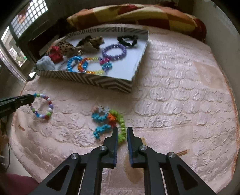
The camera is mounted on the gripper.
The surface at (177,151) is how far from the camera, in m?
About 0.111 meters.
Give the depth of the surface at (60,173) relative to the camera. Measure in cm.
About 4.5 centimeters.
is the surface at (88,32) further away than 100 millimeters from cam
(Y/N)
Y.
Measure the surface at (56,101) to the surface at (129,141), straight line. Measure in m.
About 0.170 meters.
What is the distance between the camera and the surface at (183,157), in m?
About 0.105 meters.
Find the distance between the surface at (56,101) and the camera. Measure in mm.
About 163 millimeters.
